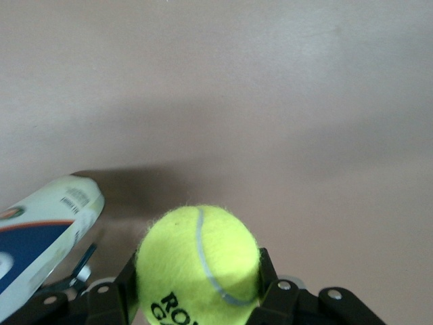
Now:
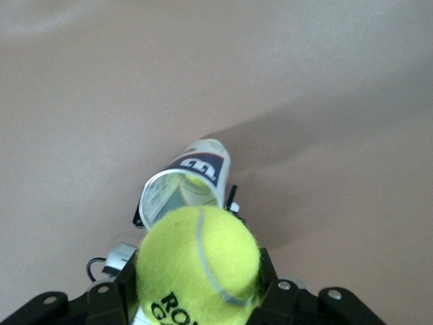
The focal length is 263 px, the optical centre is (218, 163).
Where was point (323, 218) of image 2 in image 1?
hidden
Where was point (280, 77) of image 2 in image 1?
[183, 130]
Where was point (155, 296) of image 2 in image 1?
moved
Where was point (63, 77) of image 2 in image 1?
out of view
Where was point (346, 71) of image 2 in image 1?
[258, 144]
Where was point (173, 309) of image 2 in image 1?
moved
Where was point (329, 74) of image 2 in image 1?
[238, 143]
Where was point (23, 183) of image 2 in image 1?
out of view
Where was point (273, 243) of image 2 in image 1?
hidden
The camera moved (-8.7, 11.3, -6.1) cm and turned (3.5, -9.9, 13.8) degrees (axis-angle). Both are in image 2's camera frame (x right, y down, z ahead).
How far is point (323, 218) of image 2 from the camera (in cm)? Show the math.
In image 1: hidden, so can't triangulate
Depth ≈ 44.3 cm
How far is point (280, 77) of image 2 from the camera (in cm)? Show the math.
In image 1: (183, 130)
Lens distortion: small
Without the rotation = (183, 130) rotated by (-3.5, 9.9, -13.8) degrees = (223, 150)
Shift in y = 150 - 77 = 73 px
Pixels from centre = 150 - 163 = -13 px
Depth = (focal length · move down - pixels from centre · move ahead) / shift = (263 · 11.3 - (-13) · (-6.1)) / 73 = (2971.9 - 79.3) / 73 = 2892.6 / 73 = 39.6 cm
